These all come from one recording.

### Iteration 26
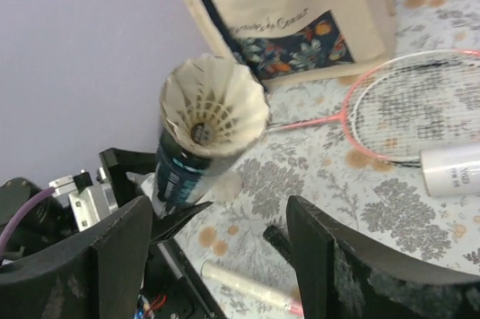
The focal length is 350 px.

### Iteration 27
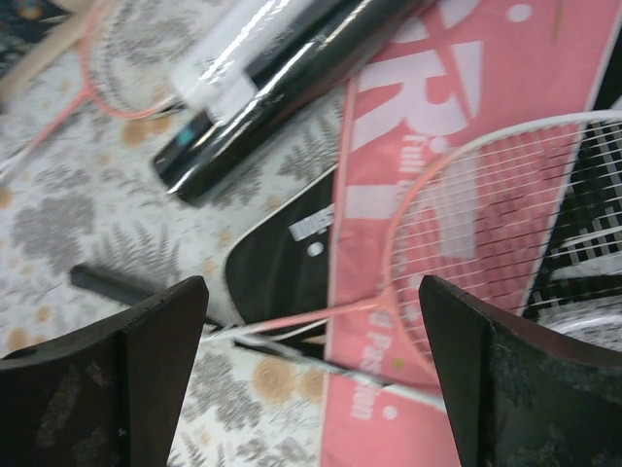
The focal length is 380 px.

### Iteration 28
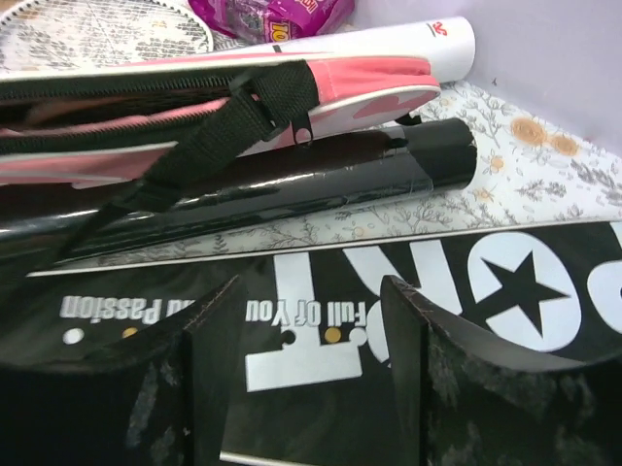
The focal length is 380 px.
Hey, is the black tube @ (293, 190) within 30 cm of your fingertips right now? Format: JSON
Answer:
{"answer": true}
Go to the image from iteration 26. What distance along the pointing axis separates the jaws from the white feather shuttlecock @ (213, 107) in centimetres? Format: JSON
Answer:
{"answer_cm": 10.0}
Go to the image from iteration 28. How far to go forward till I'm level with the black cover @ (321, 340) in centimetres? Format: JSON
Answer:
{"answer_cm": 4.4}
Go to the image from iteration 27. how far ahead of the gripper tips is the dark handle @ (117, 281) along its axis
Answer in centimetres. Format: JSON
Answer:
{"answer_cm": 14.0}
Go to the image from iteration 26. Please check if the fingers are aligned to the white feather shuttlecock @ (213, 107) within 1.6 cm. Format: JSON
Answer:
{"answer": false}
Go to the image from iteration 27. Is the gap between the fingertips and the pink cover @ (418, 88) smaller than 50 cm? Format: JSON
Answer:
{"answer": true}
